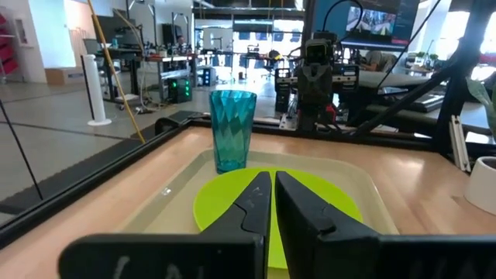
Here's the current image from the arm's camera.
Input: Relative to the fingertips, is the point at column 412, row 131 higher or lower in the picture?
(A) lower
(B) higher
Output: B
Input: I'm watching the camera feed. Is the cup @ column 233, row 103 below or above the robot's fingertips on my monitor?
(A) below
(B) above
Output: B
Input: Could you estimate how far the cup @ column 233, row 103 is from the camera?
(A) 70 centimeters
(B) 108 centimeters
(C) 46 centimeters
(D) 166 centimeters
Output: C
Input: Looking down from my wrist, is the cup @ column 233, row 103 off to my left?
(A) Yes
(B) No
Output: A
